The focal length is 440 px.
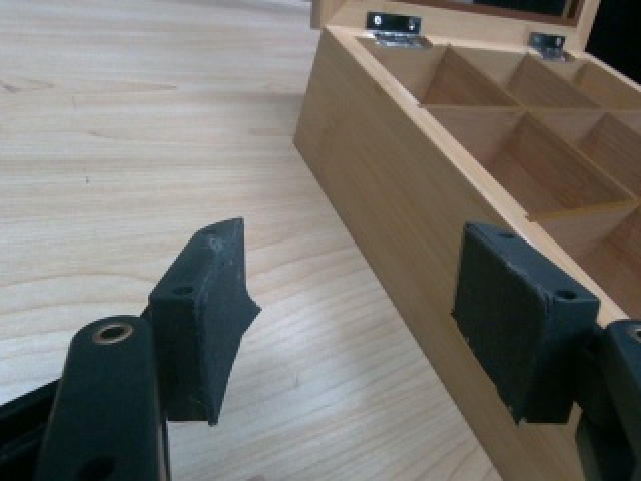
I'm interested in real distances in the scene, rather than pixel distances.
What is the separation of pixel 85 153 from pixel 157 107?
62 millimetres

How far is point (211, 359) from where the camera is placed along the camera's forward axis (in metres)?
0.077

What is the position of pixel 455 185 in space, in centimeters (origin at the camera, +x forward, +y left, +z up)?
(16.1, -5.0, 2.0)

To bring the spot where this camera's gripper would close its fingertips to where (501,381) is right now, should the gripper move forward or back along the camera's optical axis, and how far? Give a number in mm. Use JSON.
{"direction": "back", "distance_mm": 28}

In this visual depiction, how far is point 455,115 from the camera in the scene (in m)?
0.198

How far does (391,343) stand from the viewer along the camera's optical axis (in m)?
0.188

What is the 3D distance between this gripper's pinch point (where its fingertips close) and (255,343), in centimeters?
7.5

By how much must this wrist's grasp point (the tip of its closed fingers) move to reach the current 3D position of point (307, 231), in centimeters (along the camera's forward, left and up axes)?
(11.0, 1.4, 1.2)

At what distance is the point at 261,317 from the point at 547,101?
229mm

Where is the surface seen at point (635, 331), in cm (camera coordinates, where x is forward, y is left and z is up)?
(6.7, -4.8, -1.4)

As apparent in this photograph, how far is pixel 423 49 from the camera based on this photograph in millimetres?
249

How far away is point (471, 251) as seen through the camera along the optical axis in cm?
9.8

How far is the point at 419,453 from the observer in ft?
0.518

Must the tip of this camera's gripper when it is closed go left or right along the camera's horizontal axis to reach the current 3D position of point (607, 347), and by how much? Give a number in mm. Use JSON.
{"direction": "right", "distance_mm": 36}

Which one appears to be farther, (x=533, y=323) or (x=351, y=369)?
(x=351, y=369)

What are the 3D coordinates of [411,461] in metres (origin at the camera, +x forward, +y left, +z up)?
(0.155, -0.033, -0.079)

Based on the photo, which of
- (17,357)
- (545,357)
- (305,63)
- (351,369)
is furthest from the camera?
(305,63)

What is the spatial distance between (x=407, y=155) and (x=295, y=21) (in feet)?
1.007

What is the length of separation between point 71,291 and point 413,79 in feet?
0.706

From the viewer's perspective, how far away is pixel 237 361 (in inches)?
6.46

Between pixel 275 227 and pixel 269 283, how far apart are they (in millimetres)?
36

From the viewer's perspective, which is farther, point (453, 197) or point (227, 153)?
point (227, 153)

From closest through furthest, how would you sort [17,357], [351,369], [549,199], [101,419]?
[101,419] → [17,357] → [351,369] → [549,199]

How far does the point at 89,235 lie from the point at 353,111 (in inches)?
5.30

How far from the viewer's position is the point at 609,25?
1.296 meters

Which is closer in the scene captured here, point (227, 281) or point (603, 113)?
point (227, 281)

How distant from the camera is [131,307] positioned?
16.9 centimetres
